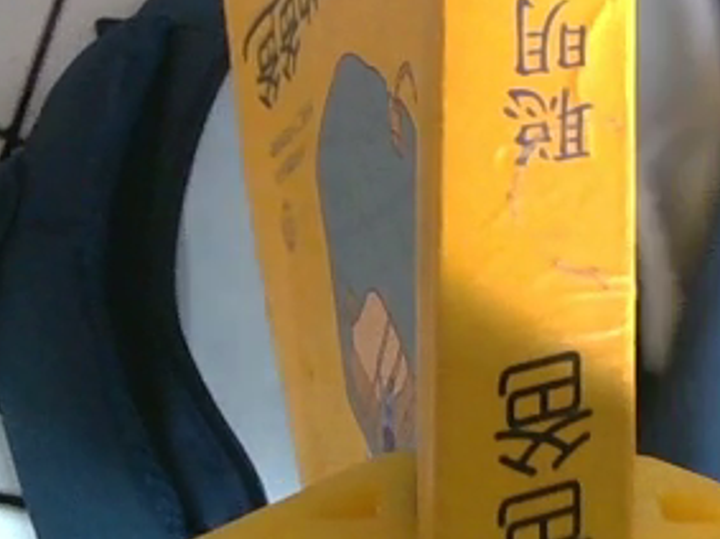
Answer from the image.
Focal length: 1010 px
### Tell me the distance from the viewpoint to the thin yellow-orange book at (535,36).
6.3 centimetres

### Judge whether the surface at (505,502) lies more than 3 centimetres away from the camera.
yes

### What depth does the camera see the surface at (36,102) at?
32.6 centimetres

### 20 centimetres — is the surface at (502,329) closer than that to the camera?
yes

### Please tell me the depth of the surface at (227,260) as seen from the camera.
36.2 centimetres

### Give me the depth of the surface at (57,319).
29.1 centimetres

